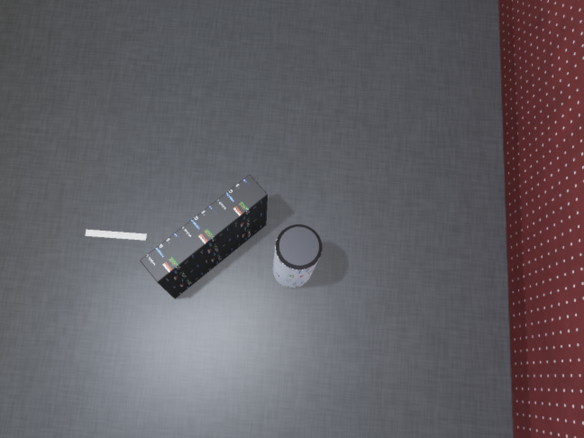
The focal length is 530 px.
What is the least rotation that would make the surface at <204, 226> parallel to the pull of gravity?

90 degrees.

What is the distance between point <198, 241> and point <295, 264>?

11 cm.

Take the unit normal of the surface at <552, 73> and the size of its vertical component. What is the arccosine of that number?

90 degrees.

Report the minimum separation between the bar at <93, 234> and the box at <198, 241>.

6 cm.

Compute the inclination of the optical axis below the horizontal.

73 degrees.

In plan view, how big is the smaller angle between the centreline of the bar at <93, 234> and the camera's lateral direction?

3 degrees.

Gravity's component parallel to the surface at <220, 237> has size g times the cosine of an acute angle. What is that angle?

1 degree.

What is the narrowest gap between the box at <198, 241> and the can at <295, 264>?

4 cm.

